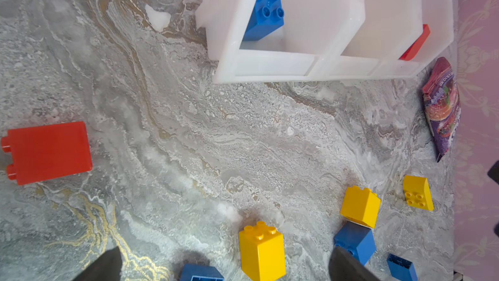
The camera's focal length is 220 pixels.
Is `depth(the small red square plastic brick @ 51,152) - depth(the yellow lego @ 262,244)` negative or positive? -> Negative
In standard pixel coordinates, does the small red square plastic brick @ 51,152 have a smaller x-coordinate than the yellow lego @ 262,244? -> Yes
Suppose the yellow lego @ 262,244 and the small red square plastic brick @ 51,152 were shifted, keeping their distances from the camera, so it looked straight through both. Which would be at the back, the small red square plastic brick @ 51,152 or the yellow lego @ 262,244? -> The yellow lego
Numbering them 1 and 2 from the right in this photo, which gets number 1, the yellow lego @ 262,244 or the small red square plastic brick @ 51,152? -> The yellow lego
